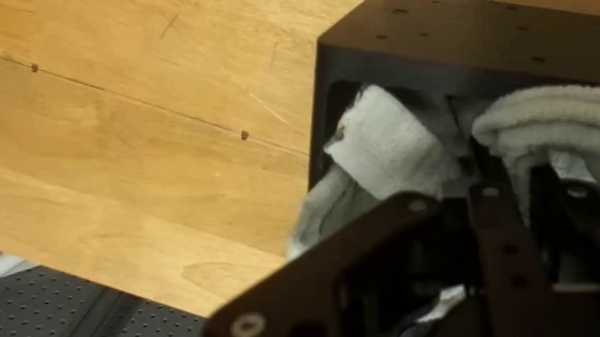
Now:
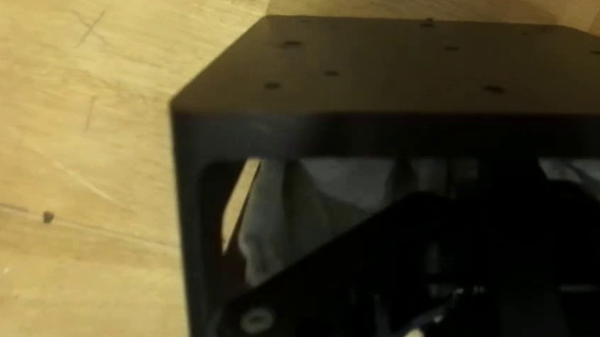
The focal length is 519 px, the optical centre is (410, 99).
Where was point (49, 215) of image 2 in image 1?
[245, 134]
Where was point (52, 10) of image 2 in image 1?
out of view
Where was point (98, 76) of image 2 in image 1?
[280, 26]
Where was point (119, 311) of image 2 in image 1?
[292, 212]
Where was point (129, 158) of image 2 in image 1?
[300, 91]
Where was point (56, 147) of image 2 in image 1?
[250, 81]
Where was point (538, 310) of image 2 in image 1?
on the gripper
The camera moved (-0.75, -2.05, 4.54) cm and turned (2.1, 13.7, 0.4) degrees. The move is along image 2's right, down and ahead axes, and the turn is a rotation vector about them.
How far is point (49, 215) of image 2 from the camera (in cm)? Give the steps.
Match in image 1: (245, 134)
Lens distortion: small
Without the rotation = (245, 134) rotated by (-2.1, -13.7, -0.4) degrees = (93, 160)
Shift in y = 160 - 215 = -55 px
Pixels from centre = 160 - 99 = 61 px
Depth = (focal length × move down - pixels from centre × move ahead) / shift = (519 × (-2.05) - 61 × 4.54) / (-55) = (-1063.95 - 276.94) / (-55) = -1340.89 / (-55) = 24.4 cm
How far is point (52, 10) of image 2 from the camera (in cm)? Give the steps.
Match in image 1: out of view, so can't triangulate
Estimated depth ≈ 21.2 cm
